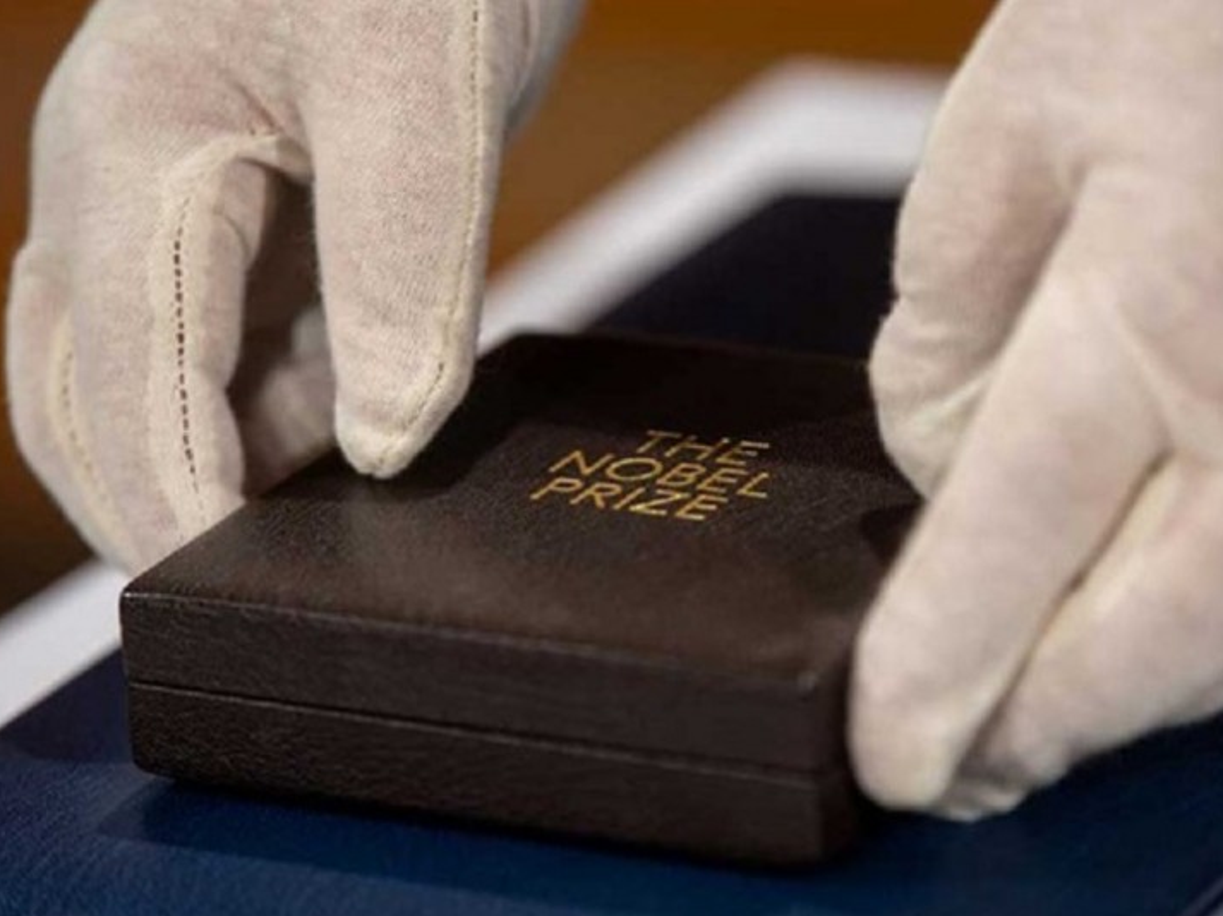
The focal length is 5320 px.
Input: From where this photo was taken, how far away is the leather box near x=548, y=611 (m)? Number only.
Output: 0.767
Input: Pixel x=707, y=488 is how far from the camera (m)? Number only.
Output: 0.812
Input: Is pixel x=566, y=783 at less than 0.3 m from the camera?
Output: nope
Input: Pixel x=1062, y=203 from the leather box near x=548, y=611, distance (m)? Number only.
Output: 0.095
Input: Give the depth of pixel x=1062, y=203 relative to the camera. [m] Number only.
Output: 0.749
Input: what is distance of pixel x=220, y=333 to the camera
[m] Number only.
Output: 0.839
